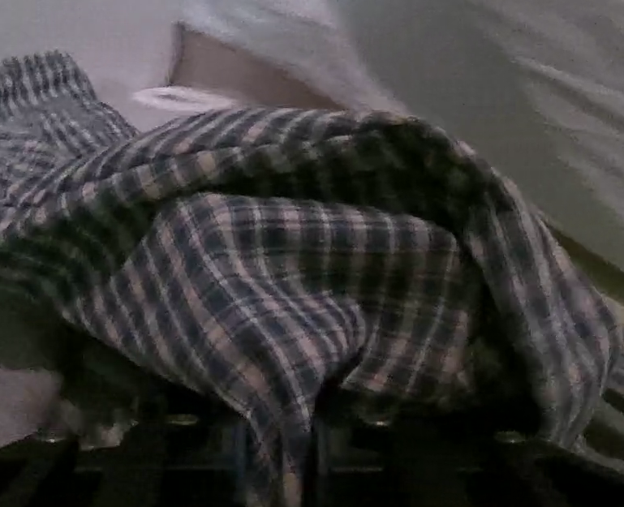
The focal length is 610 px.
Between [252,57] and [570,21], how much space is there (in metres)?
0.267

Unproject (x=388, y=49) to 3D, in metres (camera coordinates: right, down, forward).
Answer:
(0.059, -0.156, 0.439)

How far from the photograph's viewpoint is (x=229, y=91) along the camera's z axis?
52.6 cm

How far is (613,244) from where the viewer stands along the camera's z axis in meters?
0.437

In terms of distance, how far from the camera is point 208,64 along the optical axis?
0.520 metres

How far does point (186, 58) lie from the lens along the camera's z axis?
52.6 cm

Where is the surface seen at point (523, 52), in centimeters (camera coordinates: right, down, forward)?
(14.9, -13.9, 38.5)

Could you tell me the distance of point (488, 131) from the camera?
17.21 inches

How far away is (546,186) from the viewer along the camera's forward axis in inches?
17.22

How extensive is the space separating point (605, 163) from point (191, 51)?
1.205ft

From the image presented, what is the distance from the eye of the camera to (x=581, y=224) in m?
0.441

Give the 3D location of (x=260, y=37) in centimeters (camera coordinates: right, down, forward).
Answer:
(-4.3, -18.2, 48.2)

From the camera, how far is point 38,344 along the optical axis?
21.9 centimetres

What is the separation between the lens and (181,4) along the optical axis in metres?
0.492
